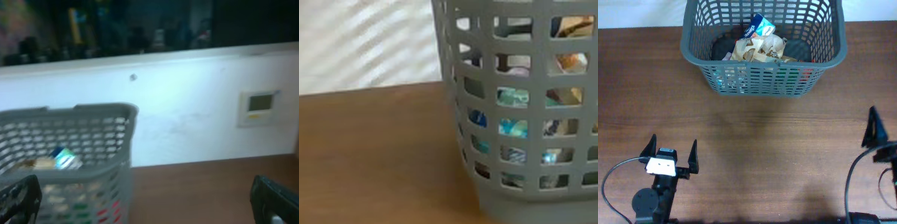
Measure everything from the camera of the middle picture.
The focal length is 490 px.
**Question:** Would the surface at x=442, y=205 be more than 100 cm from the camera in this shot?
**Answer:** No.

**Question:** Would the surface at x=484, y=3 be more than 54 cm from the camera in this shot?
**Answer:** No.

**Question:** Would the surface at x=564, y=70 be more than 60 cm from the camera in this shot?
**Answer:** No.

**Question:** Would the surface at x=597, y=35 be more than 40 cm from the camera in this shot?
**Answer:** No.

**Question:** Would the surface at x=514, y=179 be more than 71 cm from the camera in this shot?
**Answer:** No.

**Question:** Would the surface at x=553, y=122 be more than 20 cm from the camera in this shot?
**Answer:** Yes.

